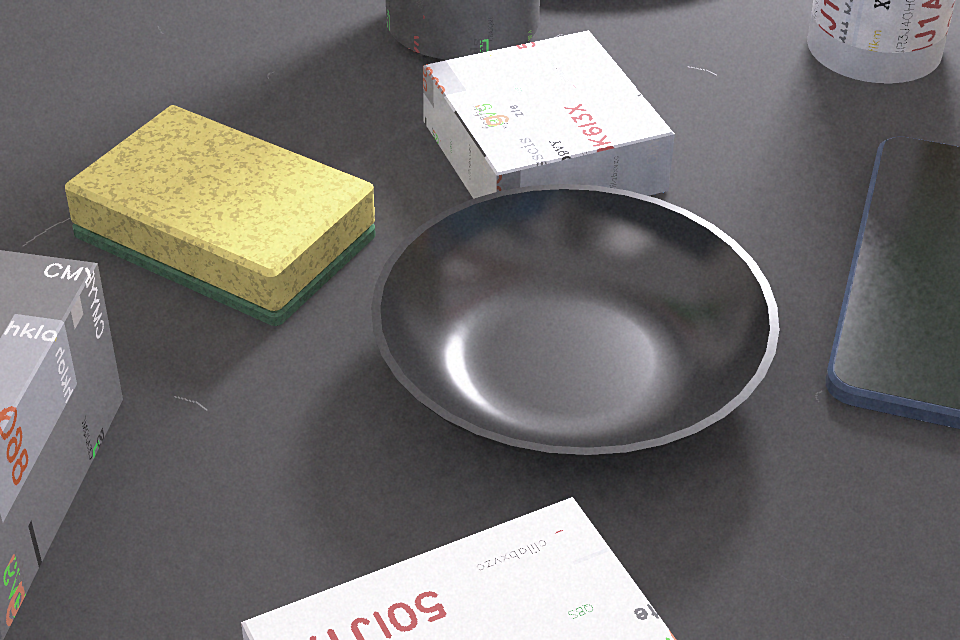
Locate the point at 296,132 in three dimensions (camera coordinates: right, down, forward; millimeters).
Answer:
(-73, -75, 664)

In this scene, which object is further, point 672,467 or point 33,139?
point 33,139

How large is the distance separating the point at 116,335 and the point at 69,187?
0.201ft

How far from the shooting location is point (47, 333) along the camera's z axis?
0.48m

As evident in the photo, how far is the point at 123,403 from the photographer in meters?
0.55

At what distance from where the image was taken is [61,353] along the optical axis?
0.49 meters

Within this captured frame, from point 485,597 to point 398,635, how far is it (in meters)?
0.02

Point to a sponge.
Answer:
(223, 213)

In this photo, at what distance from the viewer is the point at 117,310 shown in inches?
22.96

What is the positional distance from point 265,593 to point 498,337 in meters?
0.13

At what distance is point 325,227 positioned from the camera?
0.58m

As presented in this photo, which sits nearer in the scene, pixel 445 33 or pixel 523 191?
pixel 523 191

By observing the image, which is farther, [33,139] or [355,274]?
[33,139]

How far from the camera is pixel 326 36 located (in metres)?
0.72

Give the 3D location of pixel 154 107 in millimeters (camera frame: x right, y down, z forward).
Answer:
(-132, -86, 676)

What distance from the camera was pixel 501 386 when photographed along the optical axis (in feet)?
1.81

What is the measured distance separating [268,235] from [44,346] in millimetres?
114

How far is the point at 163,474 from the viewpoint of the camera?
0.53 m
